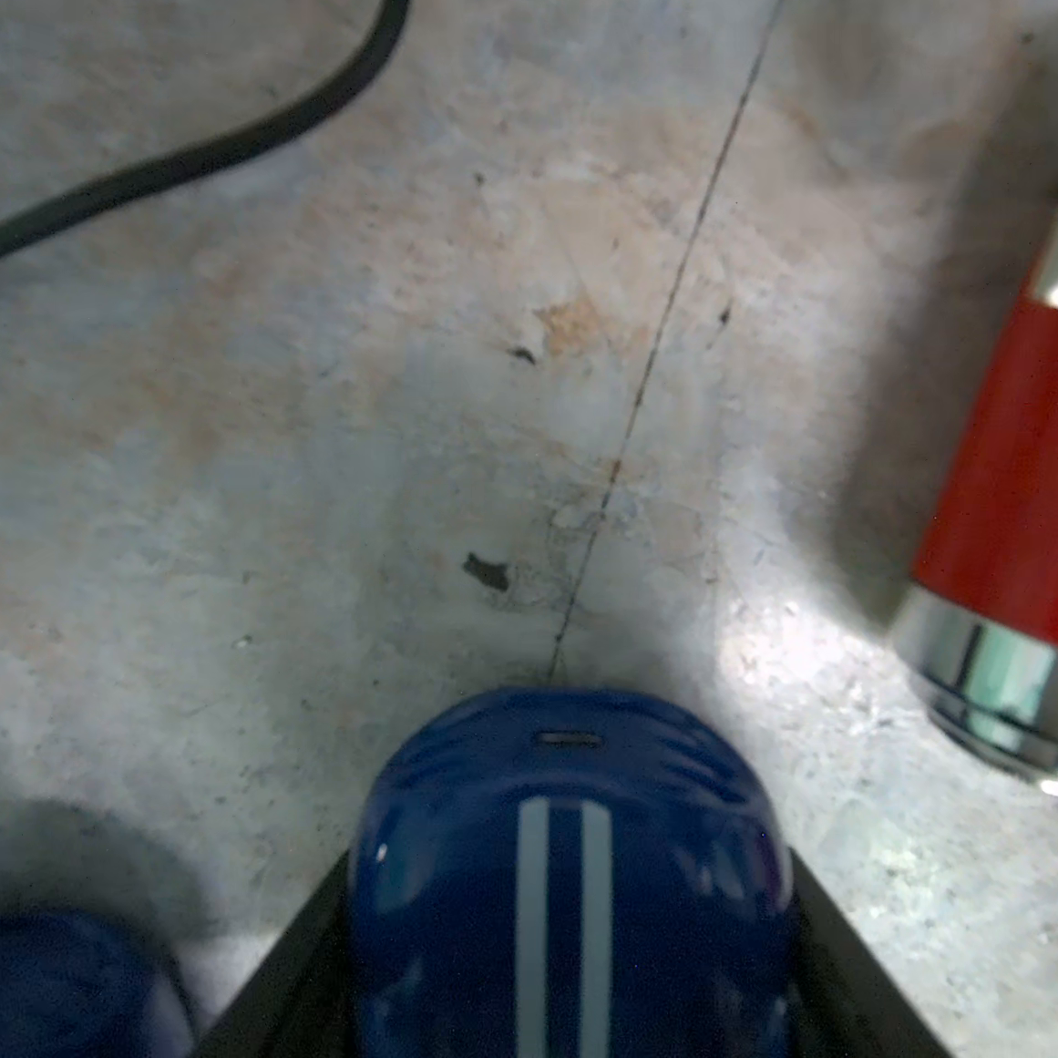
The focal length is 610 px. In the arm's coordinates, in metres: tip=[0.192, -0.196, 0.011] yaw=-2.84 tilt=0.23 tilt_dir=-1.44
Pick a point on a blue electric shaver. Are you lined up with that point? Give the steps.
Blue electric shaver: pixel (561, 796)
Spot straight below the gripper: (567, 846)
Gap right in the image: about -0.002 m
Gap up in the image: about 0.029 m
Image right, in the arm's axes = (cos(yaw), sin(yaw)) = (cos(-2.84), sin(-2.84)) = (-0.955, -0.297)
Image up, in the arm's axes = (-sin(yaw), cos(yaw)) = (0.297, -0.955)
Move = gap right * image right + gap up * image up = -0.002 * (-0.955, -0.297) + 0.029 * (0.297, -0.955) = (0.011, -0.027) m
New position = tip + move = (0.192, -0.196) + (0.011, -0.027) = (0.203, -0.223) m
Length of the move = sqrt(0.011^2 + (-0.027)^2) = 0.029 m
Lined up (within 0.02 m)? 0.029 >= 0.02, so no
